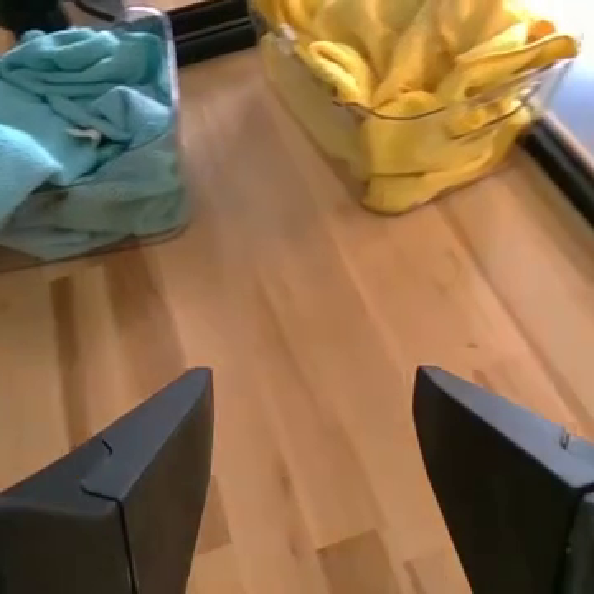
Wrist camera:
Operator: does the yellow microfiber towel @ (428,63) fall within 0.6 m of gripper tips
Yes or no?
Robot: Yes
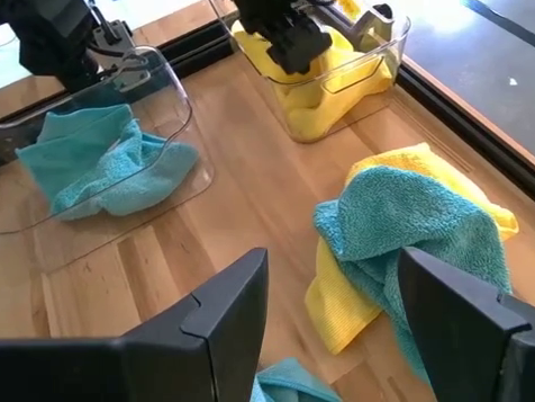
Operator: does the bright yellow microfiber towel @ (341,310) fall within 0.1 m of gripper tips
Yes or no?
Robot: No
